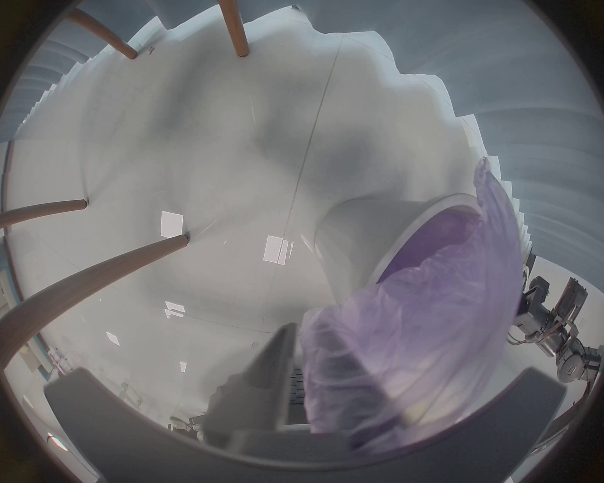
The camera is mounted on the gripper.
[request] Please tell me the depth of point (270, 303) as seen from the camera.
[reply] 37.6 centimetres
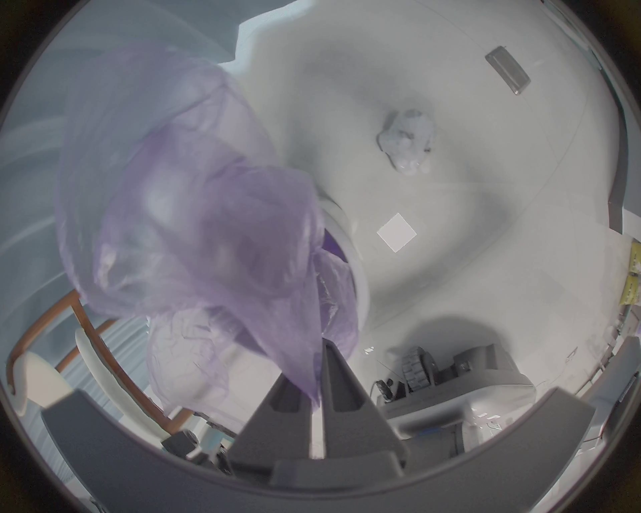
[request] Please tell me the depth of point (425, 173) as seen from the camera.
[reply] 27.1 centimetres
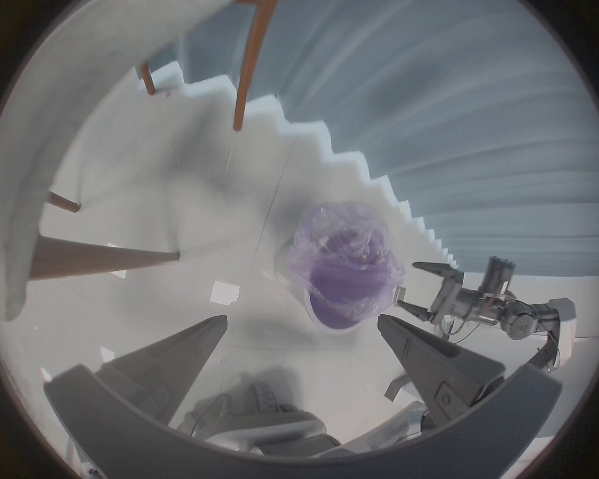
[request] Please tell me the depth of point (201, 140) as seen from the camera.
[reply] 37.8 centimetres
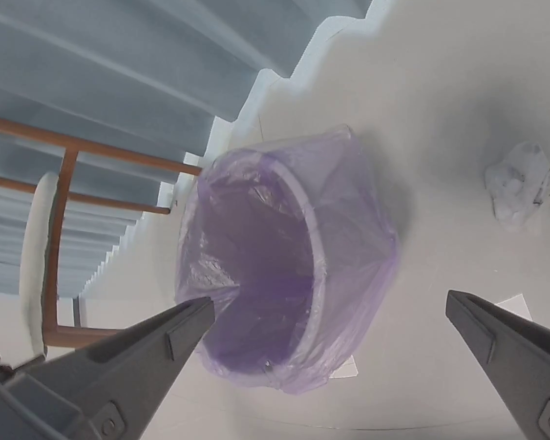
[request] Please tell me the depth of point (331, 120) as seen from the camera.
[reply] 45.4 centimetres
